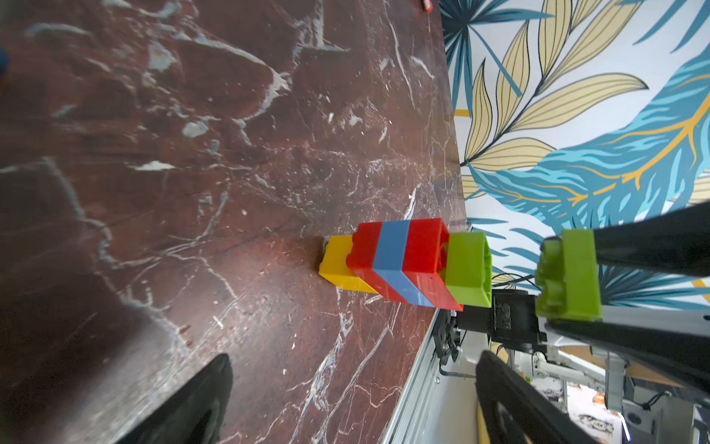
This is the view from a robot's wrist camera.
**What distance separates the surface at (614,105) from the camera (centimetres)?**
49.8 centimetres

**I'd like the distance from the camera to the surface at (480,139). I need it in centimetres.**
64.2 centimetres

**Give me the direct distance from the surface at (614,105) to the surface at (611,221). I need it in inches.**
9.3 inches

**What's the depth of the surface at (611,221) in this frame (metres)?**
0.562 metres

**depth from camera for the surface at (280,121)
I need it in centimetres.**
17.6 centimetres

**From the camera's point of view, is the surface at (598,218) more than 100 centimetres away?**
no

